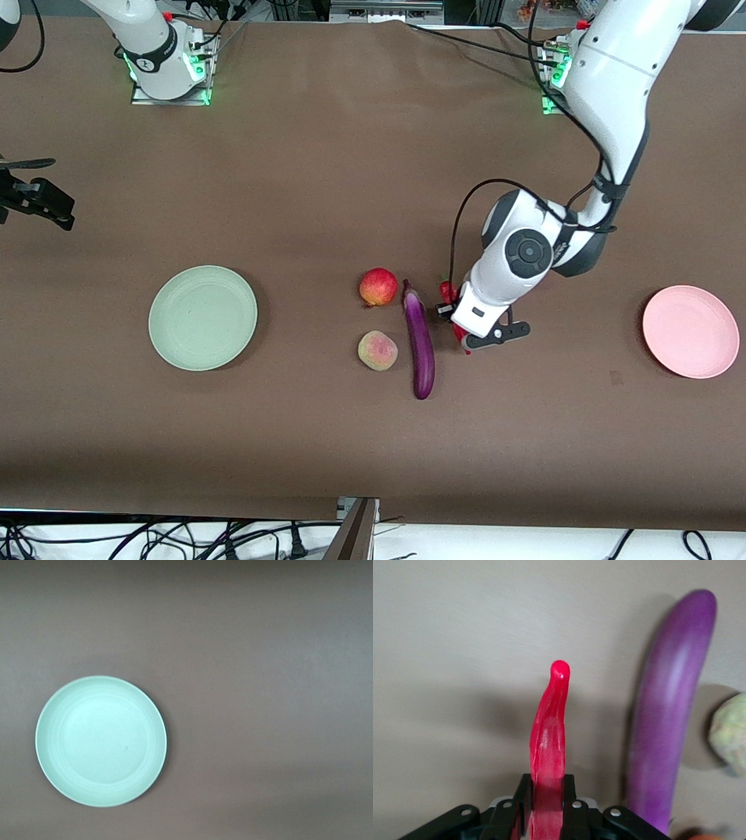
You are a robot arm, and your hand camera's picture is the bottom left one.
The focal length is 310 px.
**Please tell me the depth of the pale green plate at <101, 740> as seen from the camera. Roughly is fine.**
around 55 centimetres

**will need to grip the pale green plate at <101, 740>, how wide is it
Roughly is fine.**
around 23 centimetres

